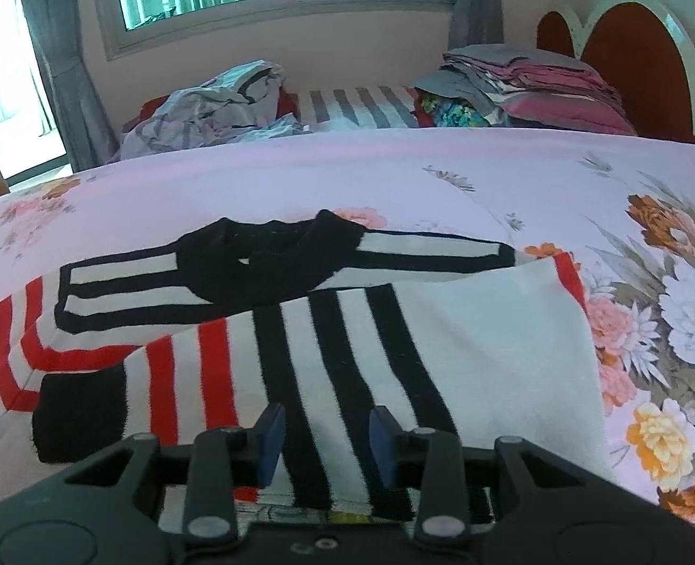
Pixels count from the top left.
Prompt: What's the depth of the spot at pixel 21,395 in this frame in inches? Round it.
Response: 9 inches

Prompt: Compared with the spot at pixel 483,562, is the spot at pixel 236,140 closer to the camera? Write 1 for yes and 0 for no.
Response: 0

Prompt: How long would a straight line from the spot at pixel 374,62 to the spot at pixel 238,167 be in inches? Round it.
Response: 59 inches

